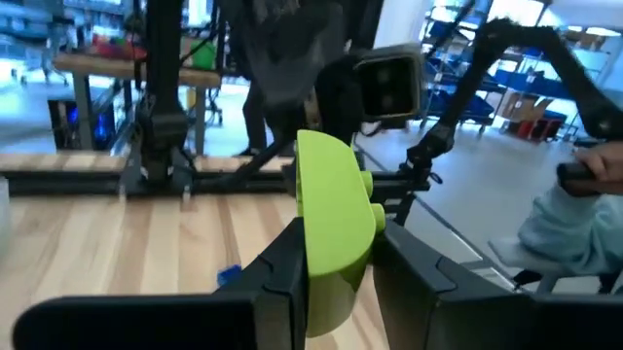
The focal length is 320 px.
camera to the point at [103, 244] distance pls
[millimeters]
Approximately 455 millimeters
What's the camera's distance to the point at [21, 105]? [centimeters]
Approximately 295.9 centimeters
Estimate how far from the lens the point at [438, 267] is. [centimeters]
Approximately 6.9 centimeters
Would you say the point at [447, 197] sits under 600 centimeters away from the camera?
Yes
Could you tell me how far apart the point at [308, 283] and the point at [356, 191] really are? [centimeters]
Approximately 3.4 centimeters
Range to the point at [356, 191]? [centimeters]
Approximately 9.8 centimeters
